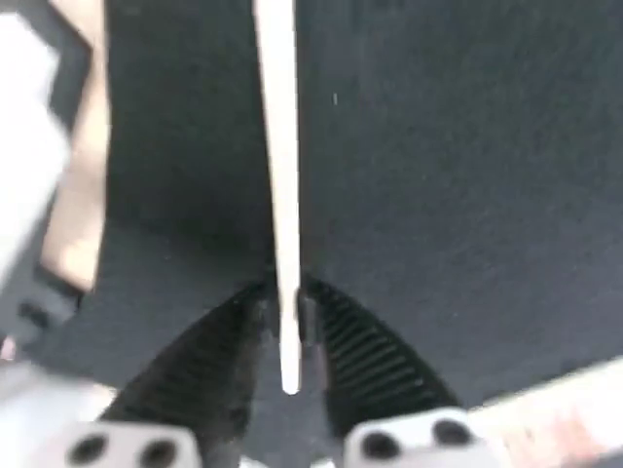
Query: Give me the depth of pixel [371, 239].
Result: I'd estimate 5in.
Query: how far away is pixel [286, 111] from the camera in this shot
Result: Depth: 4in.
Query: Guess how far pixel [209, 155] is from the lens.
Result: Around 4in.
